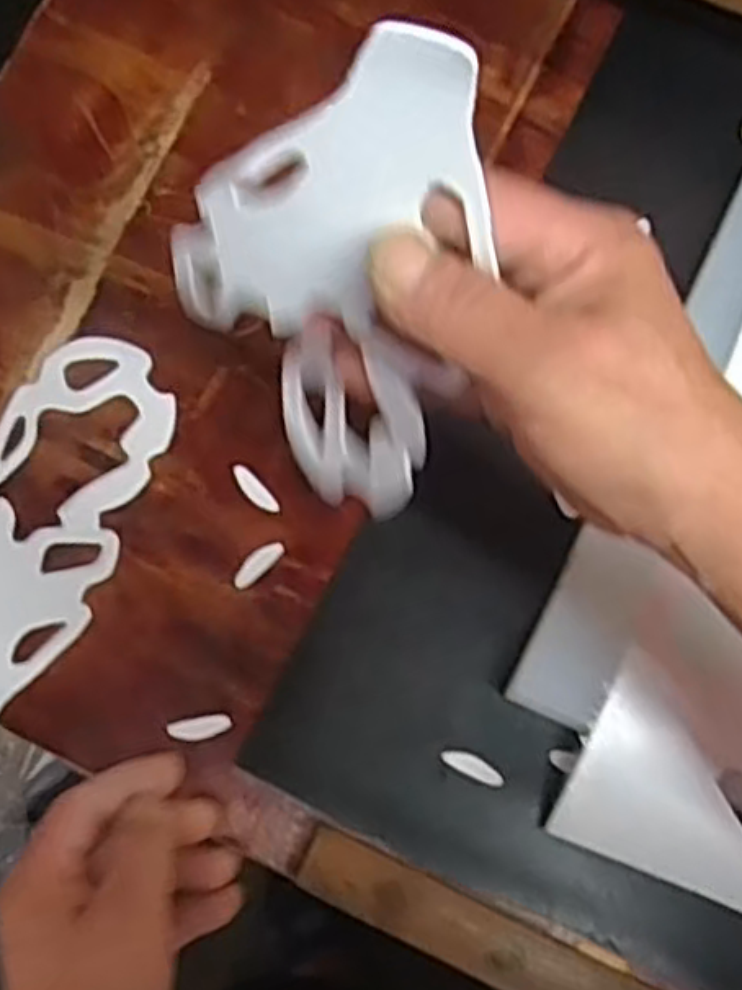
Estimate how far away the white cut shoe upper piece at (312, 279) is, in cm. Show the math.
Edge pixels: (457, 36), (309, 485)
Actual size ~ 16.0 cm
Size in pixels = sqrt((457 - 309)**2 + (485 - 36)**2) = 473 px
Focal length ~ 1050 px
Depth = focal length * actual size / size in pixels = 1050 * 16.0 / 473 = 35.5 cm
